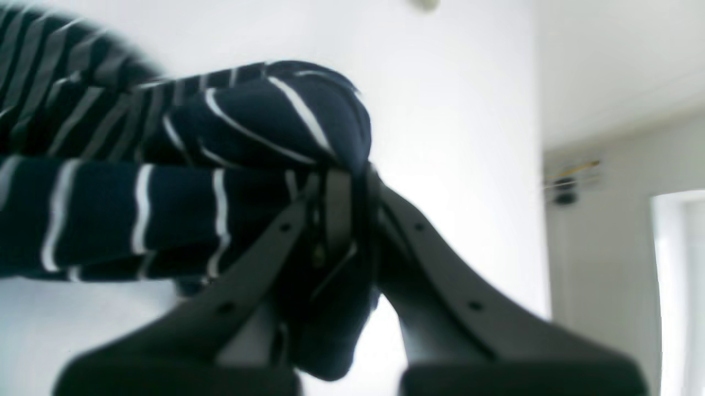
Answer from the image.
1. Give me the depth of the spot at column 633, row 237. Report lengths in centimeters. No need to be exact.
Estimated at 103 centimeters.
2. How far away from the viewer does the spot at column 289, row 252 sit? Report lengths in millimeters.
About 76 millimeters.
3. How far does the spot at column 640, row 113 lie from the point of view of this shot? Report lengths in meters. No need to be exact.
Estimated at 0.90 meters.
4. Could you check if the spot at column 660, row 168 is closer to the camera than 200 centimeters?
yes
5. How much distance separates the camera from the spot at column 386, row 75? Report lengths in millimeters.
368 millimeters or so.
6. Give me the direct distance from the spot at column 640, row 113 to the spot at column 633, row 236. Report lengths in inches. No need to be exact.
Close to 16 inches.
